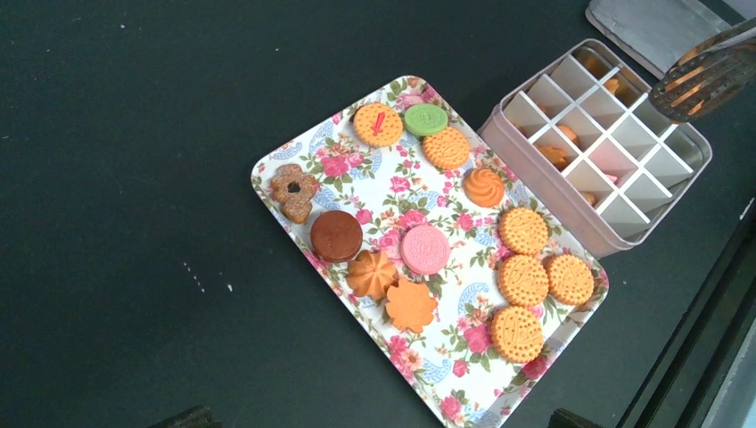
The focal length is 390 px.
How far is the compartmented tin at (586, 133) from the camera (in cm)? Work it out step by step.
Real size: about 18.6 cm
Opposite edges: (531, 78), (665, 213)
Size in pixels = sqrt((665 - 531)^2 + (213 - 78)^2) = 190 px
Distance = focal length * real size / size in pixels = 390 * 18.6 / 190 = 38.2 cm
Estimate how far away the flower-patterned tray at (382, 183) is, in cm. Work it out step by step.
Real size: about 29.6 cm
Opposite edges: (333, 116), (544, 372)
Size in pixels = sqrt((544 - 333)^2 + (372 - 116)^2) = 332 px
Distance = focal length * real size / size in pixels = 390 * 29.6 / 332 = 34.8 cm
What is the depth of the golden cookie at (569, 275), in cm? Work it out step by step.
Real size: about 4.7 cm
Opposite edges: (567, 254), (574, 305)
Size in pixels = sqrt((574 - 567)^2 + (305 - 254)^2) = 51 px
Distance = focal length * real size / size in pixels = 390 * 4.7 / 51 = 35.9 cm
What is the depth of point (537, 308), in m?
0.36
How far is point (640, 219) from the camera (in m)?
0.36
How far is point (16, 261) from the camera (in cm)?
29.0
